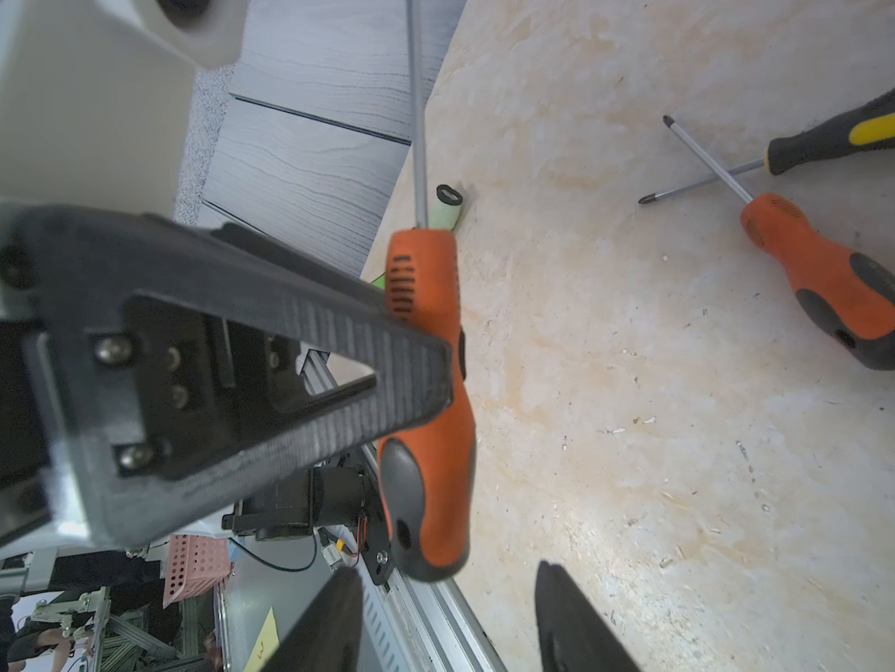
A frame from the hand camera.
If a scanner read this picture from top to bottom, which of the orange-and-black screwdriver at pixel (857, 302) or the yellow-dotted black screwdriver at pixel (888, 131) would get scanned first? the yellow-dotted black screwdriver
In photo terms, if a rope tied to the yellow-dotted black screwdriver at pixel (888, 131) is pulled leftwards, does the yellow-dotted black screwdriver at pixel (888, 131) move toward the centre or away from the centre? toward the centre
